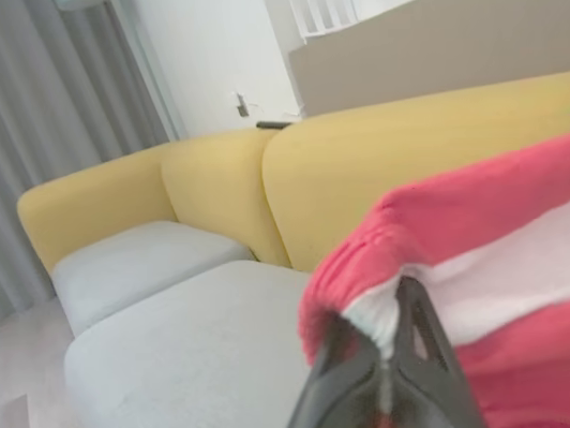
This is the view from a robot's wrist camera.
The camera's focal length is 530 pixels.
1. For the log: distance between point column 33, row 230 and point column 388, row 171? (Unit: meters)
approximately 2.115 meters
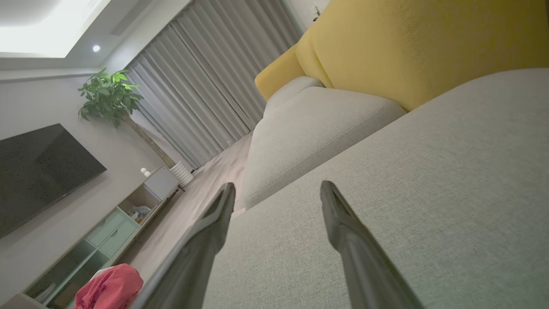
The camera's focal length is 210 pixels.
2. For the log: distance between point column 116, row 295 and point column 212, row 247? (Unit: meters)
approximately 0.416 meters
